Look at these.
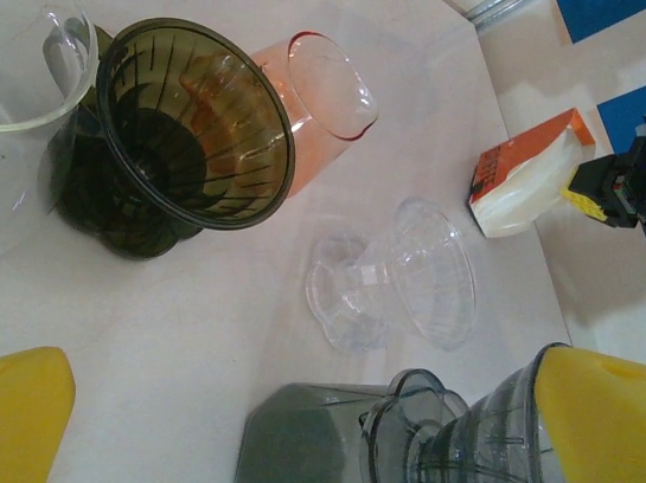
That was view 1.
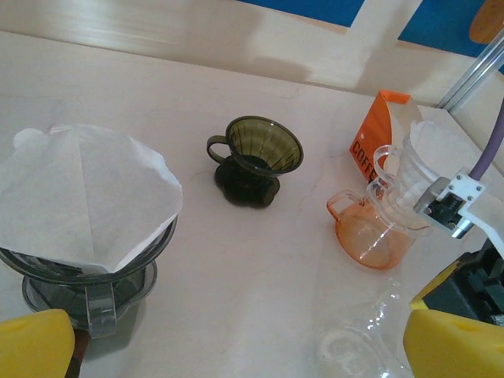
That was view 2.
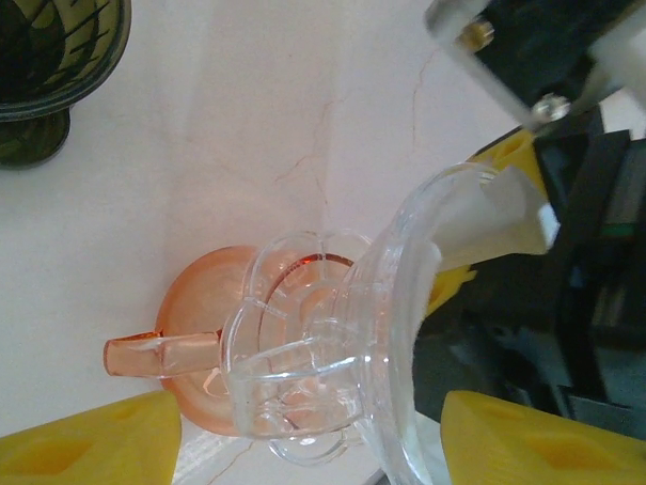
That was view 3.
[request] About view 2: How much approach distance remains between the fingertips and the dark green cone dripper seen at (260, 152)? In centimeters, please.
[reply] 39.7
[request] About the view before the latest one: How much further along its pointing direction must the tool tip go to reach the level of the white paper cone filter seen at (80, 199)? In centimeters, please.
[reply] 12.4
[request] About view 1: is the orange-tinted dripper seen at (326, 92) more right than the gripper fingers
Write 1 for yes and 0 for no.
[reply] 1
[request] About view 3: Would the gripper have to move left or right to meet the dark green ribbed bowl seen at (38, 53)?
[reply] left
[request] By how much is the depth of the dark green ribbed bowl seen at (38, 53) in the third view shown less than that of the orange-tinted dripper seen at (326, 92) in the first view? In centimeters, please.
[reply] 11.1
